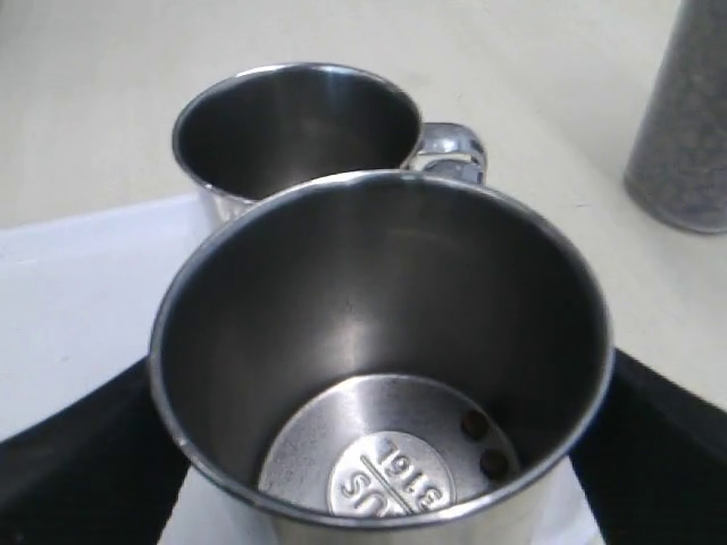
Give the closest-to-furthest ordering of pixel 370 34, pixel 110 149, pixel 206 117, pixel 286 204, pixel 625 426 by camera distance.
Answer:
pixel 625 426 → pixel 286 204 → pixel 206 117 → pixel 110 149 → pixel 370 34

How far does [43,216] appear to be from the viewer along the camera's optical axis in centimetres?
27.7

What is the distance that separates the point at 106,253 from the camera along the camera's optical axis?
0.844 feet

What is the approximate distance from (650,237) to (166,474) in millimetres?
238

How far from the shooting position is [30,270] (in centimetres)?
25.1

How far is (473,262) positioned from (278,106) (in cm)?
12.0

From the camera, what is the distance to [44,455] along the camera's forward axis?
71 millimetres

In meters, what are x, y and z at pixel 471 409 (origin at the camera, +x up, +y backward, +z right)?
(-0.040, -0.141, 0.027)

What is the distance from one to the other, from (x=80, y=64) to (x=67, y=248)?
0.188m

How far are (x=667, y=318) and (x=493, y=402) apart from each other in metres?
0.131

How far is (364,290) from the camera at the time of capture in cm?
14.3

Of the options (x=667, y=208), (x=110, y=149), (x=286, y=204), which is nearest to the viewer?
(x=286, y=204)

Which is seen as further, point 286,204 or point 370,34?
point 370,34

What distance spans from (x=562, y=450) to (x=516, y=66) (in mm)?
339

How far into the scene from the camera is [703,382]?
209mm

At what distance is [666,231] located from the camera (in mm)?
266

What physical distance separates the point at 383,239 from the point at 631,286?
15.2cm

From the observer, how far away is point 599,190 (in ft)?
0.942

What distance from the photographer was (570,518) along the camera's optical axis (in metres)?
0.167

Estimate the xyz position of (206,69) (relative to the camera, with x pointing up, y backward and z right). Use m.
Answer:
(0.122, -0.377, -0.105)

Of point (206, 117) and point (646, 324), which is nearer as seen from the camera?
point (206, 117)

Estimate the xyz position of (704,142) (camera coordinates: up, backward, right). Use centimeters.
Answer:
(4.5, -23.5, 14.2)
